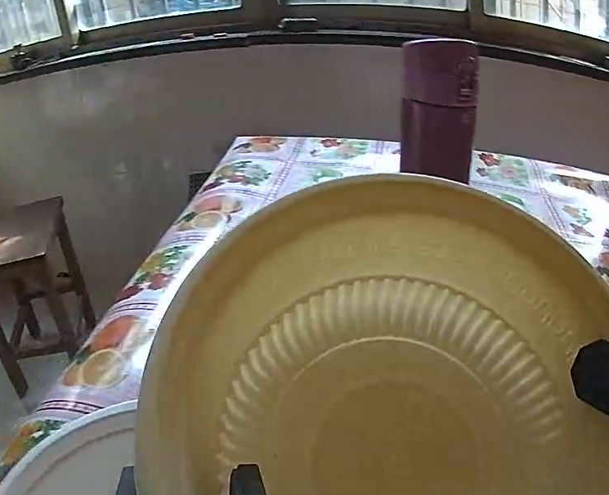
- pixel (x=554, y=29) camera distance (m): 1.28
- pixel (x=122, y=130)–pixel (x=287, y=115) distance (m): 0.53
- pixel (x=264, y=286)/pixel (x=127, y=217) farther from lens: pixel (x=127, y=217)
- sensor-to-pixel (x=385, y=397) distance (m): 0.16
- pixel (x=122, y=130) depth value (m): 1.52
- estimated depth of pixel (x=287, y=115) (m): 1.43
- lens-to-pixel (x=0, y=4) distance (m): 1.50
